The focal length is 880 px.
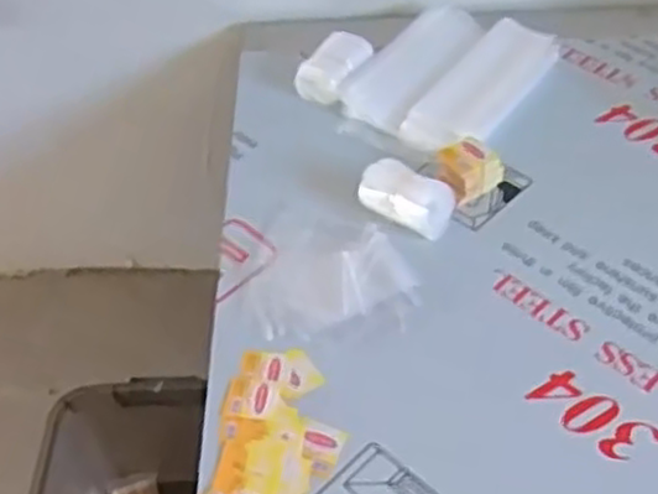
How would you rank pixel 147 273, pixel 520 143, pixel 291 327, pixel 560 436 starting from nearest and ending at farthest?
pixel 560 436 < pixel 291 327 < pixel 520 143 < pixel 147 273

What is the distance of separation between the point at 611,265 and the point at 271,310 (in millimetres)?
300

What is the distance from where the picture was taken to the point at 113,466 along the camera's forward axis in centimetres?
117.3

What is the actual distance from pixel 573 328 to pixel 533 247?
92mm

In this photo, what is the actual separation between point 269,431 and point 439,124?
1.208 feet

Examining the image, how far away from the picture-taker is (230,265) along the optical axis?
0.796 m

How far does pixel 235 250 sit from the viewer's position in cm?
80.4

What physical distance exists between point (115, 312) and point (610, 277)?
2.609 feet

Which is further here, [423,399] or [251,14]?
[251,14]

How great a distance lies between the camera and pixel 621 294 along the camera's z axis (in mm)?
759

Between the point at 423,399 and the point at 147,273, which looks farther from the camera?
the point at 147,273

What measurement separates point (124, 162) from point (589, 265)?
0.713m

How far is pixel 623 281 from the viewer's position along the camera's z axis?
2.521 ft

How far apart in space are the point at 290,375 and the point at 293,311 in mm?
60

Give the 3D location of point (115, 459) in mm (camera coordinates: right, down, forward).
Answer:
(-292, 291, 1196)

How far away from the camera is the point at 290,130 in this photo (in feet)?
2.981

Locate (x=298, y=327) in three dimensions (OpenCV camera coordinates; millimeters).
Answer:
(-26, 68, 745)

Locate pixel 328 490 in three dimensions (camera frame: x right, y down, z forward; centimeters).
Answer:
(-0.1, 18.0, 65.3)

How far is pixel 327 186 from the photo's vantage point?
33.98 inches

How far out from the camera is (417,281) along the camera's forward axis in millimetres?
771

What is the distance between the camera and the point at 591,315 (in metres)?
0.744

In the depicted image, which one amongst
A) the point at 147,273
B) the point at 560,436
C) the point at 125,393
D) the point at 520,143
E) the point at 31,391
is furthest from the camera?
the point at 147,273

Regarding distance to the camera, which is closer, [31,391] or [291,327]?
[291,327]
